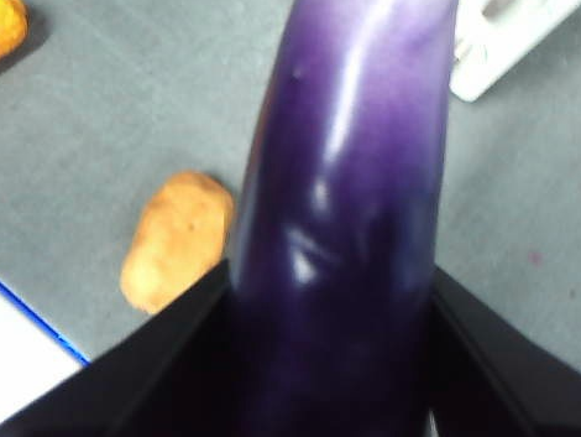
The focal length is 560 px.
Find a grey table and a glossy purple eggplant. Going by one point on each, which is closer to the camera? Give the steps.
Grey table: at (126, 68), depth ≈ 41.6 cm
Glossy purple eggplant: at (347, 192), depth ≈ 8.4 cm
Depths: 8.4 < 41.6
Answer: glossy purple eggplant
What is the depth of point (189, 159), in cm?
40.4
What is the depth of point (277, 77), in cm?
9.4
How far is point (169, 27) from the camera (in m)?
0.434
